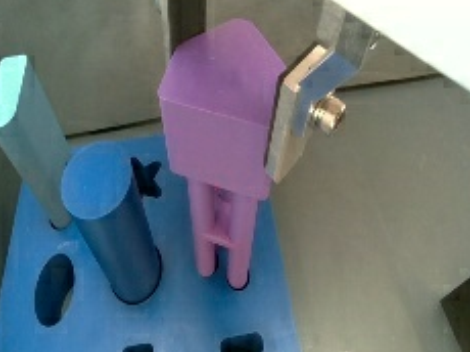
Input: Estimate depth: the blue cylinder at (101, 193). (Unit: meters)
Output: 0.176 meters
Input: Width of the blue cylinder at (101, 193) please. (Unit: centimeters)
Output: 3.6 centimeters
